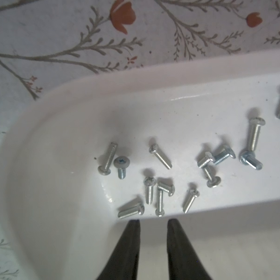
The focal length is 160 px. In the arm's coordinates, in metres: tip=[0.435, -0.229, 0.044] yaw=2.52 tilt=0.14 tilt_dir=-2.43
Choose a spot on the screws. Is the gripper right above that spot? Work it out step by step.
Screws: at (160, 156)
Going straight down, the gripper lands at: (156, 191)
Offset right in the picture: about 0.003 m
Offset up in the picture: about 0.028 m
Picture right, in the arm's axes = (cos(yaw), sin(yaw)) = (cos(2.52), sin(2.52)) = (-0.813, 0.582)
Picture up, in the arm's axes = (-sin(yaw), cos(yaw)) = (-0.582, -0.813)
Move = offset right * picture right + offset up * picture up = 0.003 * (-0.813, 0.582) + 0.028 * (-0.582, -0.813) = (-0.019, -0.021) m
New position = tip + move = (0.435, -0.229) + (-0.019, -0.021) = (0.416, -0.250) m
Distance to move = sqrt((-0.019)^2 + (-0.021)^2) = 0.028 m
Lined up (within 0.02 m)? 0.028 >= 0.02, so no
